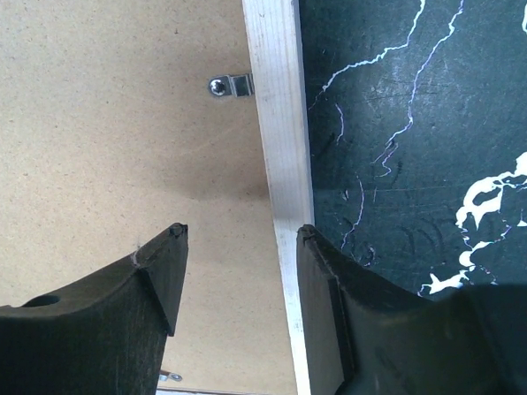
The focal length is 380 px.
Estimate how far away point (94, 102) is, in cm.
14.8
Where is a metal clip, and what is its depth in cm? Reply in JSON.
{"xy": [226, 85], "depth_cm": 13.6}
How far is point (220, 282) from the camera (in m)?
0.20
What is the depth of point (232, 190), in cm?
16.3
